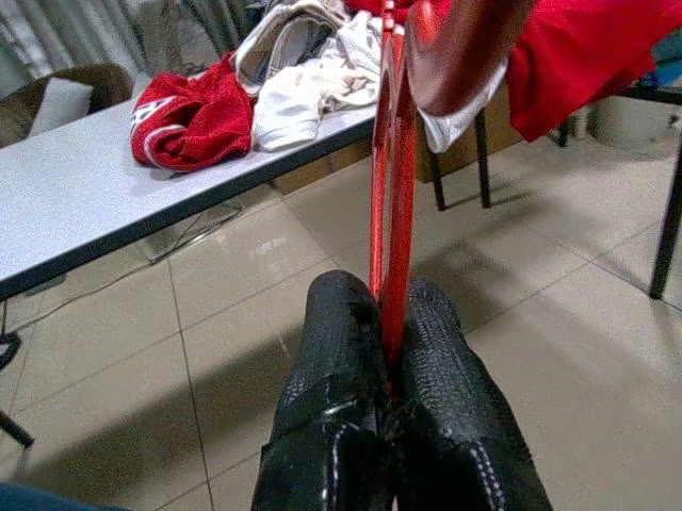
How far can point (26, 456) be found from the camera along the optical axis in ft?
3.72

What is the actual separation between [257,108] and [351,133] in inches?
3.81

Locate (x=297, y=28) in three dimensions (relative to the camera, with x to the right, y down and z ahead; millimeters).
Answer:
(-52, -275, 524)

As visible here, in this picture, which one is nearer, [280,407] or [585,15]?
[280,407]

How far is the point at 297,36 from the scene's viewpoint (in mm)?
533

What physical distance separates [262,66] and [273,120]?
0.16m

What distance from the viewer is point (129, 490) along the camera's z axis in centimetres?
96.7

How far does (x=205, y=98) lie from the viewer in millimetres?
556

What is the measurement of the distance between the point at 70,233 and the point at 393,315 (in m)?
0.42

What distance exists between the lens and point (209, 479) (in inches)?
36.73

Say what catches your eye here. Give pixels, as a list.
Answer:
- red hanger [388, 213]

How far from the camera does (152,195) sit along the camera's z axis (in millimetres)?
414

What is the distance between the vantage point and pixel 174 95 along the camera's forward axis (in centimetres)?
60.3

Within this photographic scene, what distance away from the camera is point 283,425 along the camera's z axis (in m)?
0.06

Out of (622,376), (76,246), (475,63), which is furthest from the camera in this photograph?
(622,376)

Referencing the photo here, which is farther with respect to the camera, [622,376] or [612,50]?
[622,376]

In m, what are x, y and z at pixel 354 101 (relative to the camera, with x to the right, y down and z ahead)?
(0.015, -0.154, 0.437)

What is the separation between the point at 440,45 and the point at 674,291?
4.020 ft
